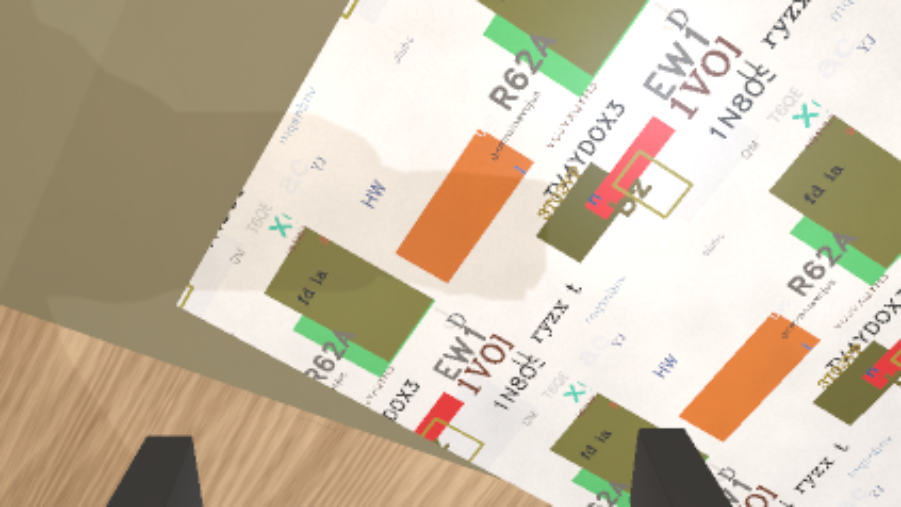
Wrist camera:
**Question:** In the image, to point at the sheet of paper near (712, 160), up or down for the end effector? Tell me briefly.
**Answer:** Up, in its own frame.

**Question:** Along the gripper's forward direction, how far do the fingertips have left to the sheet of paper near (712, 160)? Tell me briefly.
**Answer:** 71 millimetres forward.

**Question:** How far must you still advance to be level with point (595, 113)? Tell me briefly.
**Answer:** 72 millimetres in the pointing direction.

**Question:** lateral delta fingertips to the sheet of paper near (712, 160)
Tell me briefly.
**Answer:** From here, 80 millimetres right.

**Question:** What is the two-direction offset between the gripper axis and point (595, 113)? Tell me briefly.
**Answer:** 48 millimetres right and 55 millimetres up.

